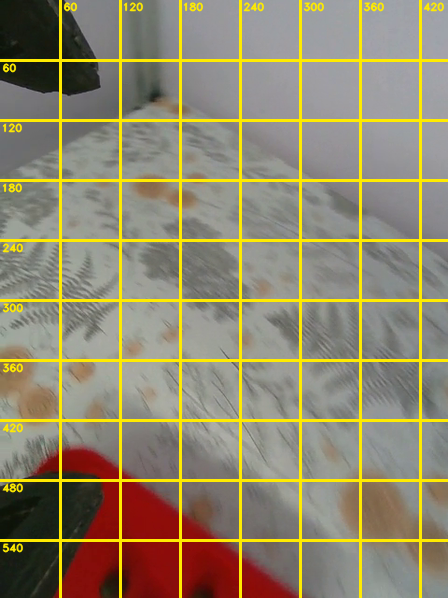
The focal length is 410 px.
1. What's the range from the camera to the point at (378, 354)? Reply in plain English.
About 0.357 m from the camera.
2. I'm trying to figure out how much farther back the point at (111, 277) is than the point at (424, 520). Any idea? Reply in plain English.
By about 0.087 m.
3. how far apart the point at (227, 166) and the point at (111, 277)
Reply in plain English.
That's roughly 0.206 m.
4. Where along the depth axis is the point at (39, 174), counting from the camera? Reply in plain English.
Looks like 0.441 m.
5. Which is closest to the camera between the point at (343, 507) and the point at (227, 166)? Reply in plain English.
That would be the point at (343, 507).
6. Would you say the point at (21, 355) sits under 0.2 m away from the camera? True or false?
False.
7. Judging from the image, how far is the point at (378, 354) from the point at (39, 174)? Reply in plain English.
It comes to 0.398 m.
